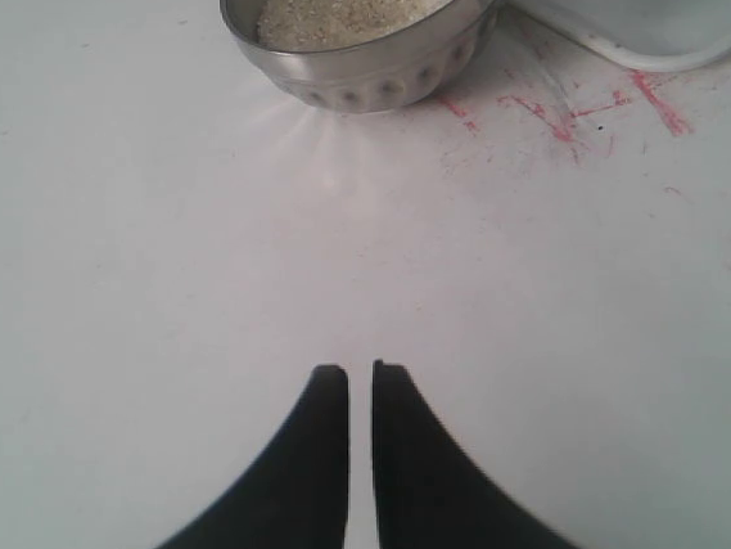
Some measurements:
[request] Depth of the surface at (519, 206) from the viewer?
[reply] Looks like 348 mm.
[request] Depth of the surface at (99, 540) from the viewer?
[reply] Looks like 292 mm.
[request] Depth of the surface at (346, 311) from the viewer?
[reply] Looks like 336 mm.
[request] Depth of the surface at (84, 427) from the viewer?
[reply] Looks like 333 mm.
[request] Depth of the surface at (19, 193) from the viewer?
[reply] Looks like 461 mm.
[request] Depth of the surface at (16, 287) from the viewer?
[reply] Looks like 407 mm.
